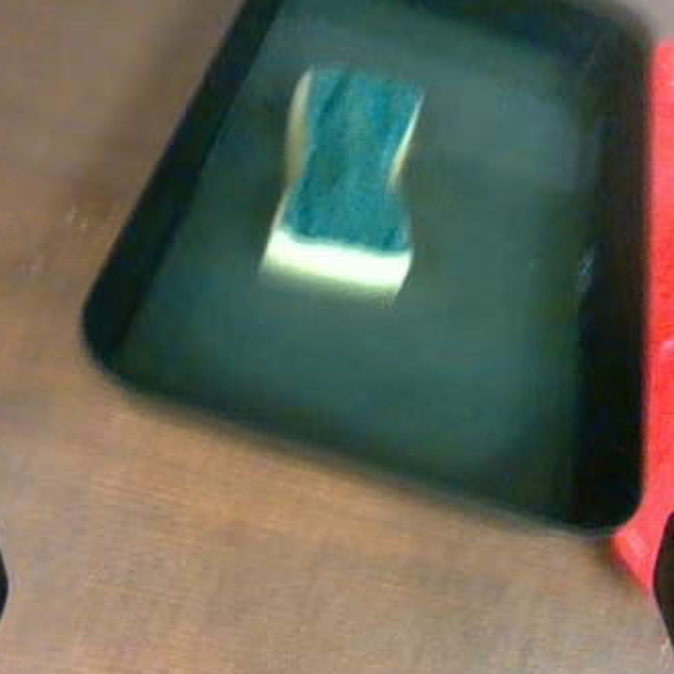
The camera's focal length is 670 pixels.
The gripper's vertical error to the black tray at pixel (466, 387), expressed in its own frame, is 6.6cm down.
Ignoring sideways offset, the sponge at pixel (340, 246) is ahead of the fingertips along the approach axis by 15.9cm.
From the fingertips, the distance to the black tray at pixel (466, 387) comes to 17.2cm.
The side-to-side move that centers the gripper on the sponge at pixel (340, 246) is 0.3cm to the right.
